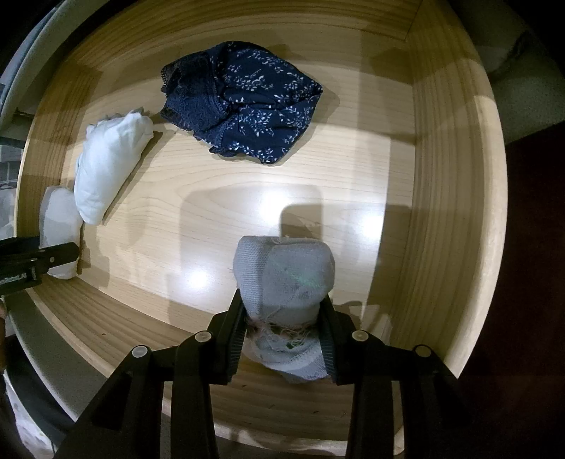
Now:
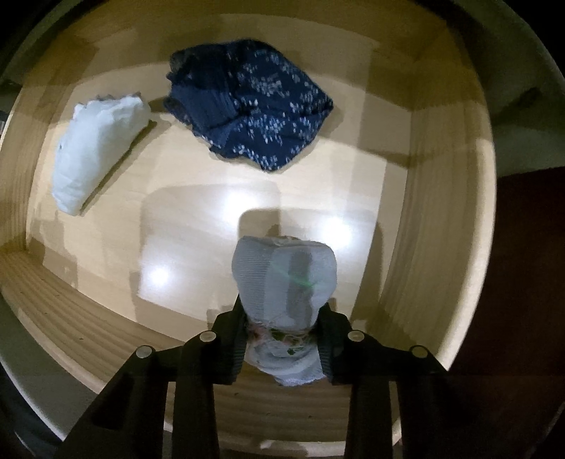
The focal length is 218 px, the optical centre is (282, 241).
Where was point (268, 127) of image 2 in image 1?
[257, 121]
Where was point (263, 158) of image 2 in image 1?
[259, 152]
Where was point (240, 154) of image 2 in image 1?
[236, 151]
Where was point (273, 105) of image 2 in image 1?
[259, 99]
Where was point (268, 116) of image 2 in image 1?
[255, 111]
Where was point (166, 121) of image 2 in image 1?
[170, 130]
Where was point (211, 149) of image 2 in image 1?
[211, 150]
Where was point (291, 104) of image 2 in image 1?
[276, 95]
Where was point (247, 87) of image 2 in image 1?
[233, 87]
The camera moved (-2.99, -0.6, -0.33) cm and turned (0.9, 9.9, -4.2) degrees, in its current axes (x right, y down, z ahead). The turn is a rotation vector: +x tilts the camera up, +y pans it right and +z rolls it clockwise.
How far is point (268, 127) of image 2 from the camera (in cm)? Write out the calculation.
In image 1: (257, 121)
Lens distortion: too large to triangulate
Depth ≈ 16.5 cm
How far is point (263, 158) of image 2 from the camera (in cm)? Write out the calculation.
In image 1: (259, 152)
Lens distortion: too large to triangulate
Depth ≈ 18.5 cm
